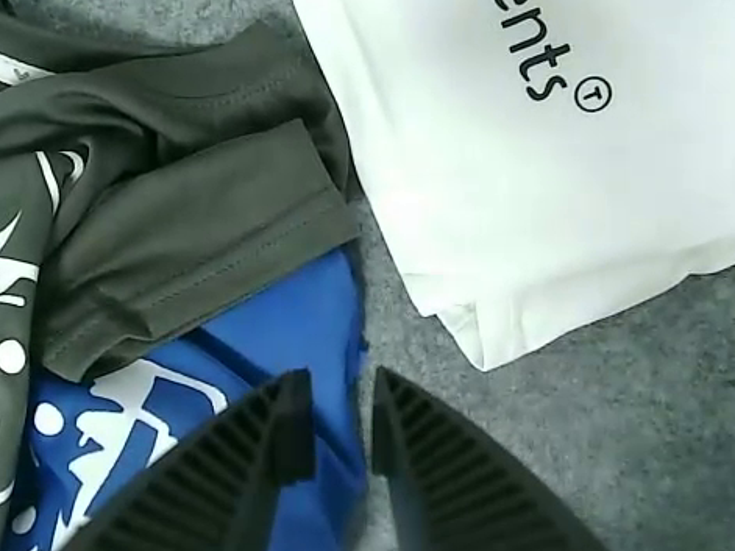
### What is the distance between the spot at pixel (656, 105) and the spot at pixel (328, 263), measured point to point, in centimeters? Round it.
About 12 centimeters apart.

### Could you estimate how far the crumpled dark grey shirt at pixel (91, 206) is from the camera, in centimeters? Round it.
Close to 23 centimeters.

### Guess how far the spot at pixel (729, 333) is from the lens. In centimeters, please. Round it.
Somewhere near 25 centimeters.

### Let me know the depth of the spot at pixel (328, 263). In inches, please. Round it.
Somewhere near 9 inches.

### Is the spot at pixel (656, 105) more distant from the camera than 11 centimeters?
Yes

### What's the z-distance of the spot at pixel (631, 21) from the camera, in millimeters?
Roughly 244 millimeters from the viewpoint.

